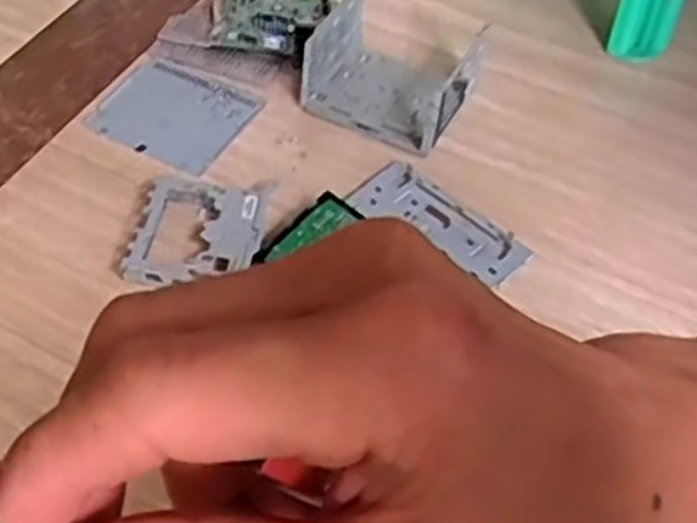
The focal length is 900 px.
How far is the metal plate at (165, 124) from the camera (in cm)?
111.8
